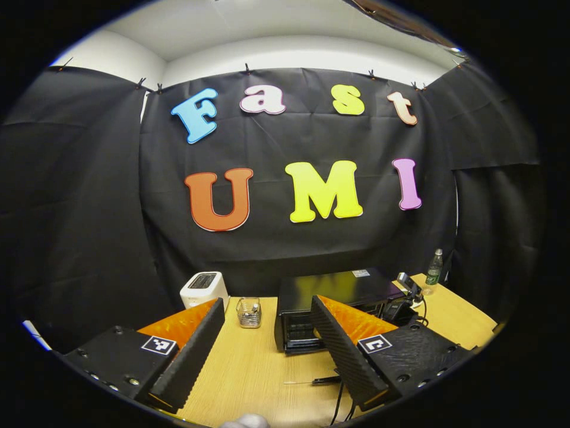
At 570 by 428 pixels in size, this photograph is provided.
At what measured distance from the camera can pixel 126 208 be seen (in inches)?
23.40

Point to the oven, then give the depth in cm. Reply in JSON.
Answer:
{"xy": [319, 287], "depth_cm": 48.4}

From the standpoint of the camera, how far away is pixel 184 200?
0.761 meters

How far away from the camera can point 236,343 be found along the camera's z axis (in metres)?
0.431

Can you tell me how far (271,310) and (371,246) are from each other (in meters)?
0.542

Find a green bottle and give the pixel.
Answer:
[432,268]

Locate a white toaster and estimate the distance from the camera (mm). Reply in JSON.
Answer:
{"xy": [203, 288], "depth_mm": 527}

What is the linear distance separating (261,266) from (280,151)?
1.871 ft

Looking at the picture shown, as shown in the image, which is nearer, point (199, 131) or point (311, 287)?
point (311, 287)

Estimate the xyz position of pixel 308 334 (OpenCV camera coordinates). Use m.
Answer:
(0.074, 0.380, 0.429)

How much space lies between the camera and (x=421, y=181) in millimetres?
803

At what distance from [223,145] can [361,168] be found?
0.634 metres

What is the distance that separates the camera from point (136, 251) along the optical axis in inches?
24.58

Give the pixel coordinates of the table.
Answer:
[247,374]

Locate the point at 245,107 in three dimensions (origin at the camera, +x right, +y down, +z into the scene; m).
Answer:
(-0.178, -0.585, 0.766)

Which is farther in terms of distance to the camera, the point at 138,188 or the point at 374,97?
the point at 374,97

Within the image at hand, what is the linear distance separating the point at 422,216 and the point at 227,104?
1.171m

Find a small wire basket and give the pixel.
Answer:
[249,312]

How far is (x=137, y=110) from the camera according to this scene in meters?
0.583

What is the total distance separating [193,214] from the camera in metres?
0.761

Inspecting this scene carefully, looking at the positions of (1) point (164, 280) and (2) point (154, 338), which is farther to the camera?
(1) point (164, 280)

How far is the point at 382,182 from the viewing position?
79.7 cm
